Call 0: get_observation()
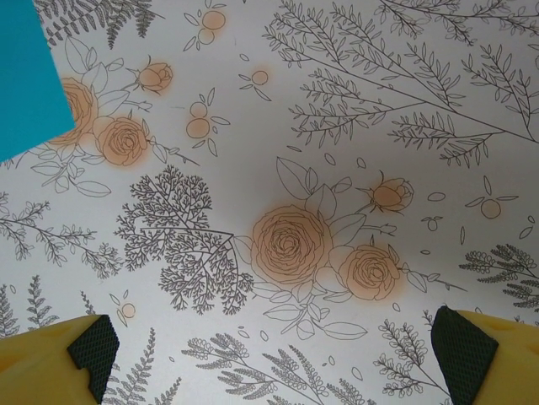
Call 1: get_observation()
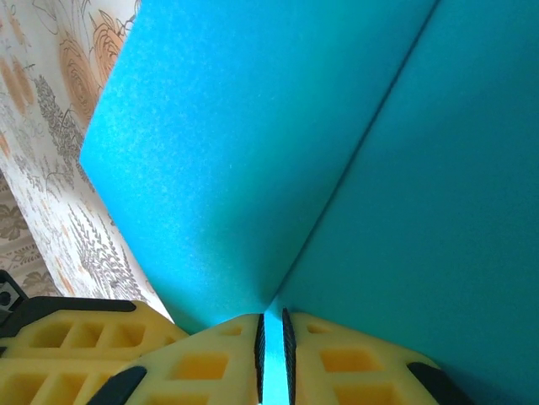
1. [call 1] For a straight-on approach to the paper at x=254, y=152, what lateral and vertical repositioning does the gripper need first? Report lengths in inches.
0.2 to the left, then 2.1 up
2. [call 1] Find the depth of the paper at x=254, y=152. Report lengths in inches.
2.6
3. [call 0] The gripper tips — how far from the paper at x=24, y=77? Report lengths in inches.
8.1
